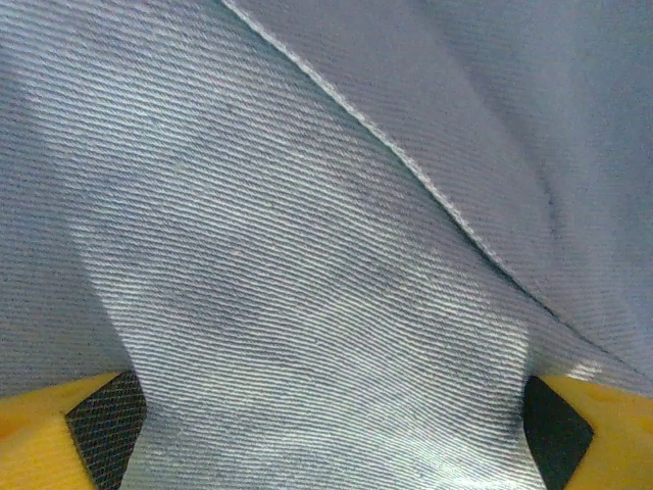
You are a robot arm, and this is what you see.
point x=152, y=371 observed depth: 0.089 metres
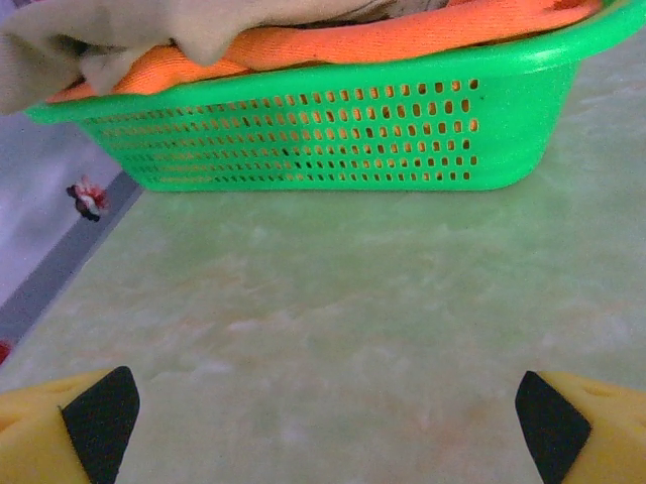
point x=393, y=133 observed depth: 0.201 metres
